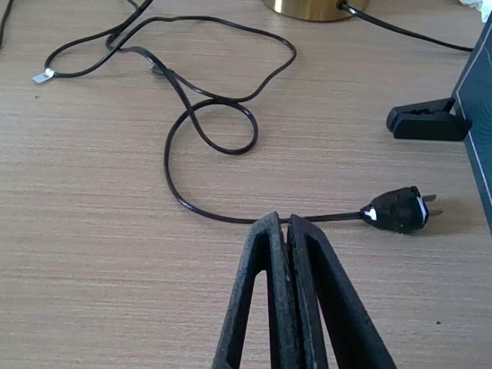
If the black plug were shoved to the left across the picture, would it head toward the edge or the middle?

the middle

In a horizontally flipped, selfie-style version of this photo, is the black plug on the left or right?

left

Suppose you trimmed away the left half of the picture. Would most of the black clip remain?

yes

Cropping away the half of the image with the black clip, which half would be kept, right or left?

left

